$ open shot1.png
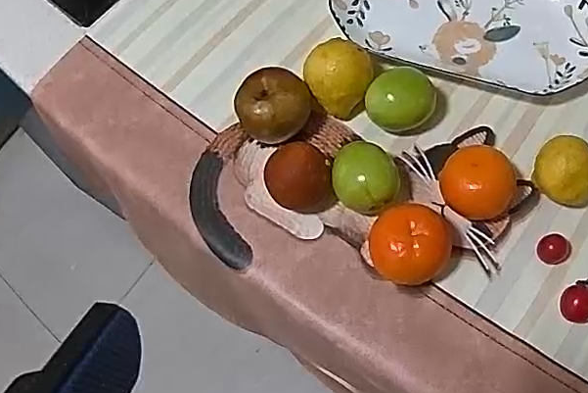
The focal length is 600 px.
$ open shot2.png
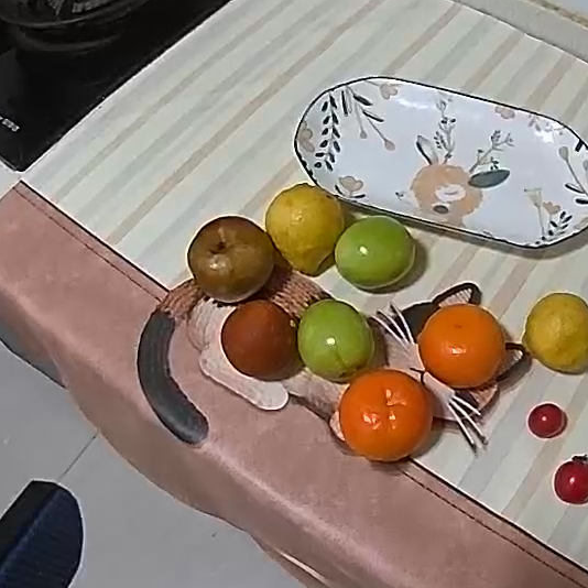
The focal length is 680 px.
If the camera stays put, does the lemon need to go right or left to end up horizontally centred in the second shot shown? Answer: left
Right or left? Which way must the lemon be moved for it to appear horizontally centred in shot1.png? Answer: left
